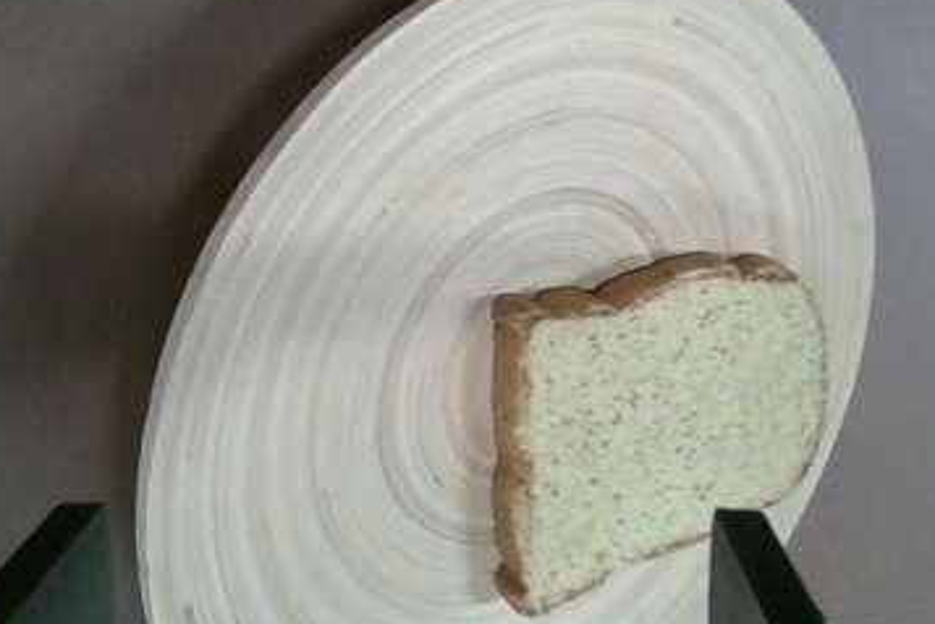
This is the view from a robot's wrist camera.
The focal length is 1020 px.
Query: Where is the bread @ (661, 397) vertically in the frame compared to the plate @ (585, 114), up or down?
Result: down
Query: Should the robot shift its gripper right or left to make more space between the gripper and the plate @ (585, 114)?
Result: left
Query: Which lateral side of the fingertips, as seen in the photo, is the bread on?
Result: right
